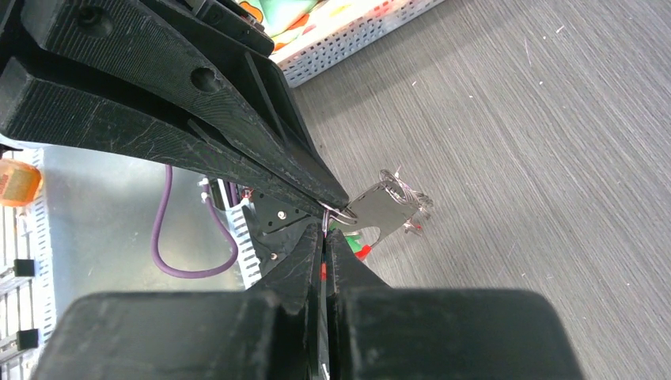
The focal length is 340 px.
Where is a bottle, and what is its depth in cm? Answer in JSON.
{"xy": [20, 174], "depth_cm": 56.4}
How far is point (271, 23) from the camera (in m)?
0.400
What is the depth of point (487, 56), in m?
0.400
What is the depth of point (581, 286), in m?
0.323
